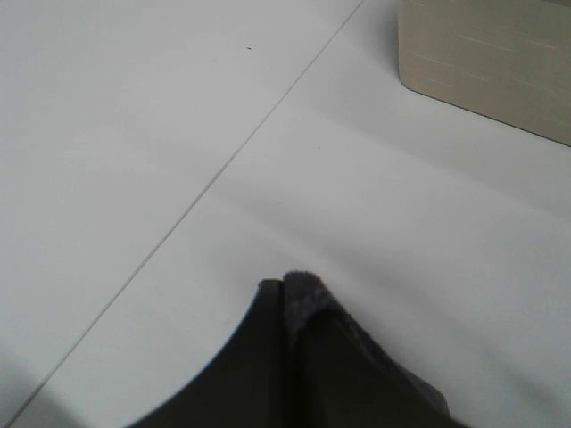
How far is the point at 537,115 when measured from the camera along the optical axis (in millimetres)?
463

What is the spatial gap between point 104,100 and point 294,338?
61.3cm

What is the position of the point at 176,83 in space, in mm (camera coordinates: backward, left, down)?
(-616, 150, -155)

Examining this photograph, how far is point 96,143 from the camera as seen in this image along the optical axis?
1.954ft

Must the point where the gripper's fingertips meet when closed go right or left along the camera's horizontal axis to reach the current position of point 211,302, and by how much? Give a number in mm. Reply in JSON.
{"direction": "left", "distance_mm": 79}

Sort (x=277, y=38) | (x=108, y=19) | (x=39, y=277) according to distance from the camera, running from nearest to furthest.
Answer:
(x=39, y=277) < (x=277, y=38) < (x=108, y=19)

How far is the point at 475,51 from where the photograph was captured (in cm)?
43.6

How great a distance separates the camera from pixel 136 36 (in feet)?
2.199

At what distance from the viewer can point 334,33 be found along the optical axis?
23.80 inches

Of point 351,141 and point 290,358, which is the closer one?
point 290,358

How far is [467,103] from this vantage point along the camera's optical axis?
1.664 feet

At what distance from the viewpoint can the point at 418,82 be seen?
52.2cm

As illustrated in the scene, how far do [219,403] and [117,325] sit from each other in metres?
0.468

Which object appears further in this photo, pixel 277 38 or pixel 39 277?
pixel 277 38

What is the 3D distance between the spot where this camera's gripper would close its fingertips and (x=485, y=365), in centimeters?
36.2

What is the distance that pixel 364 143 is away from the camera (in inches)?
20.67

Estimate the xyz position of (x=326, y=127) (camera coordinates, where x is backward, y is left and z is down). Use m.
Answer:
(-0.544, -0.053, -0.084)

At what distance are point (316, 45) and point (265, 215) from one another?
253 millimetres

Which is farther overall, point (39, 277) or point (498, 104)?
point (39, 277)

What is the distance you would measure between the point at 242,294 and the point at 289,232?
85 mm

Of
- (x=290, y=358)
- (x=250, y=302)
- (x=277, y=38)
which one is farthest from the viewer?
(x=277, y=38)

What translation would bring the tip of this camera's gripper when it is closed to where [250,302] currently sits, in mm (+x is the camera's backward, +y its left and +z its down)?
(-349, 36, 83)

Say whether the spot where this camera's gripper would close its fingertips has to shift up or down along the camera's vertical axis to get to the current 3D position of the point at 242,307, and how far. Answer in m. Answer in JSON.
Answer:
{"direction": "down", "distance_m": 0.088}

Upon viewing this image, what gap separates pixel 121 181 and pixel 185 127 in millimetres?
106

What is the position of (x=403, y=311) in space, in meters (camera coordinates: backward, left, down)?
(-0.438, -0.119, 0.116)

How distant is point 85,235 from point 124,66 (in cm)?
26.2

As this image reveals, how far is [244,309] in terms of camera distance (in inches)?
18.39
